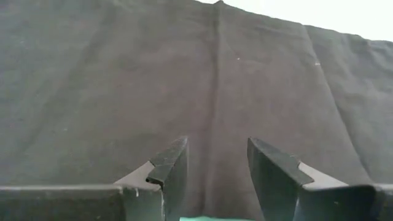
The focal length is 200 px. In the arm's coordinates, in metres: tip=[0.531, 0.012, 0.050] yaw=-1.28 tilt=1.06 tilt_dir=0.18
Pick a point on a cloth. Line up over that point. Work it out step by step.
Cloth: at (184, 79)
Going straight down, the gripper lands at: (206, 166)
Error right in the image ~ -0.019 m
Error up in the image ~ 0.072 m
Image right, in the arm's axes = (cos(yaw), sin(yaw)) = (cos(-1.28), sin(-1.28)) = (0.287, -0.958)
Image up, in the arm's axes = (-sin(yaw), cos(yaw)) = (0.958, 0.287)
Move = error right * image right + error up * image up = -0.019 * (0.287, -0.958) + 0.072 * (0.958, 0.287) = (0.064, 0.039) m
Target = tip + move = (0.531, 0.012) + (0.064, 0.039) = (0.595, 0.051) m
Distance to move = sqrt(0.064**2 + 0.039**2) = 0.075 m
Lined up already (within 0.02 m)? 0.075 >= 0.02, so no
